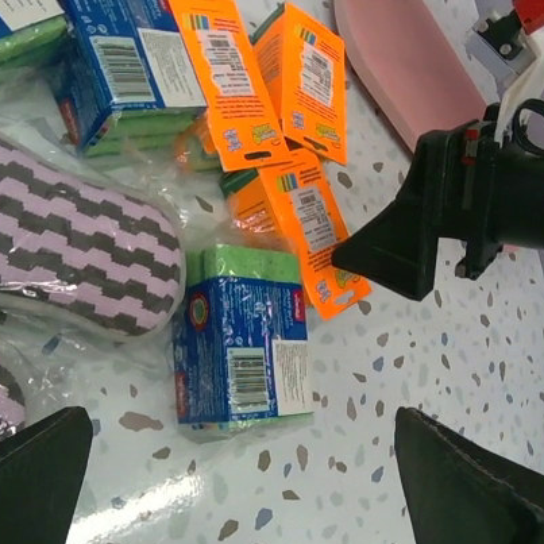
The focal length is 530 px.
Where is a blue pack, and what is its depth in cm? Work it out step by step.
Location: (127, 68)
Opposite edges: (58, 81), (187, 52)
Size in the image = √((187 - 58)² + (81 - 52)²) = 132 px
Actual size ≈ 8.3 cm
Depth = focal length × actual size / size in the image = 530 × 8.3 / 132 = 33.3 cm
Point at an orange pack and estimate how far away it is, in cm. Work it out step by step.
Location: (285, 201)
Opposite edges: (267, 168), (328, 317)
Size in the image = √((328 - 267)² + (317 - 168)²) = 161 px
Actual size ≈ 12.0 cm
Depth = focal length × actual size / size in the image = 530 × 12.0 / 161 = 39.5 cm
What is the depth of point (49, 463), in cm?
11.9
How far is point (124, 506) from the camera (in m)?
0.33
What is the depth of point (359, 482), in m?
0.46
